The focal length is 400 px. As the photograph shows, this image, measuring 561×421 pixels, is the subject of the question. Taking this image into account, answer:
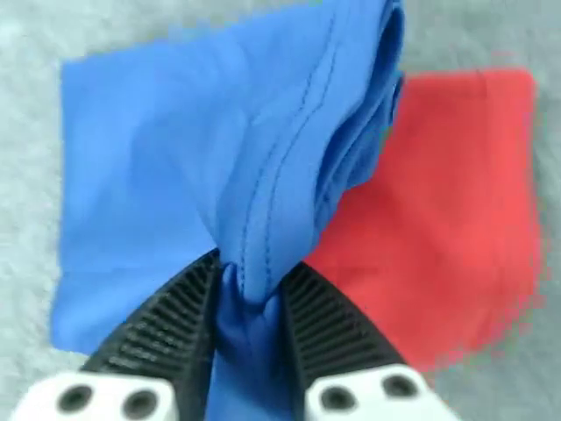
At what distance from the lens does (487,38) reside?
0.681 feet

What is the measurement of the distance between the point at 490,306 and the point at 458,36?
0.143 m

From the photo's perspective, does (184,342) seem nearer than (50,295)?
Yes

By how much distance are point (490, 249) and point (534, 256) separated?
0.089 ft

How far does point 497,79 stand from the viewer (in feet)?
0.692

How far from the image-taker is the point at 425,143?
0.212m

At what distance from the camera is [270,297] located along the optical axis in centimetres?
11.4

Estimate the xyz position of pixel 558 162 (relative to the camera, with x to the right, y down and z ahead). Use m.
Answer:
(0.149, -0.022, 0.210)

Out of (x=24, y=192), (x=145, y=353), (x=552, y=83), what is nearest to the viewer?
(x=145, y=353)

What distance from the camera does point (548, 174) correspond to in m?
0.212

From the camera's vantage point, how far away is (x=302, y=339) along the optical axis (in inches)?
3.68

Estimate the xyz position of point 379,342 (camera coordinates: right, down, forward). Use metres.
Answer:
(0.023, 0.031, 0.090)

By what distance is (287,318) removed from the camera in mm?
102

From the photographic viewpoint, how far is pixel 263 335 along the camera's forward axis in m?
0.113

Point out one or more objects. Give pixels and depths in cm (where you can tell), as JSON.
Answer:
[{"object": "blue shirt", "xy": [159, 158]}, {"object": "red shirt", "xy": [457, 220], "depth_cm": 20.9}]

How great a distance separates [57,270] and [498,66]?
0.273 metres

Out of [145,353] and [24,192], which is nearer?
[145,353]

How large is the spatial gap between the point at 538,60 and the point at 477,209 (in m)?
0.083
